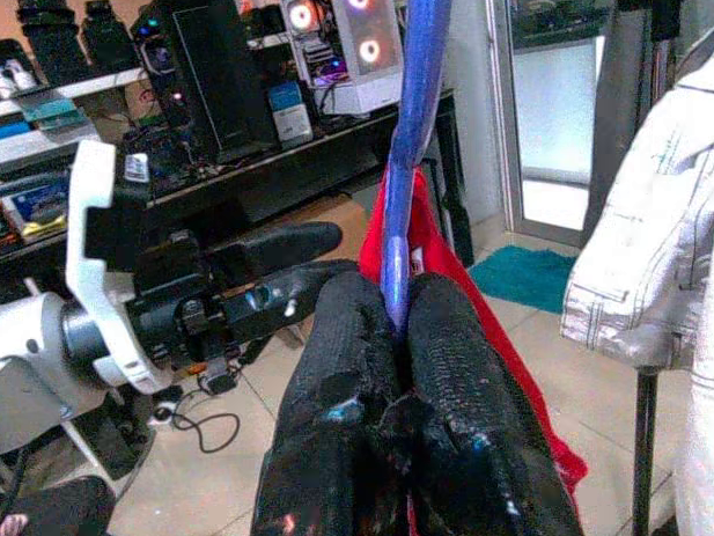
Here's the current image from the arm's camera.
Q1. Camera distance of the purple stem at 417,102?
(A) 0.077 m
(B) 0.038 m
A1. A

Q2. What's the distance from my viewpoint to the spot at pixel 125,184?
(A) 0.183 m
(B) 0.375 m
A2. A

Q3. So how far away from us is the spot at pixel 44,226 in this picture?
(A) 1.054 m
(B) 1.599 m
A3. A

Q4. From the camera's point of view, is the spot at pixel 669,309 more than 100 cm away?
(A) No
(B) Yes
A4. A

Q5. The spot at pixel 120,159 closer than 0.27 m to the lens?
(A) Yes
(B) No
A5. A

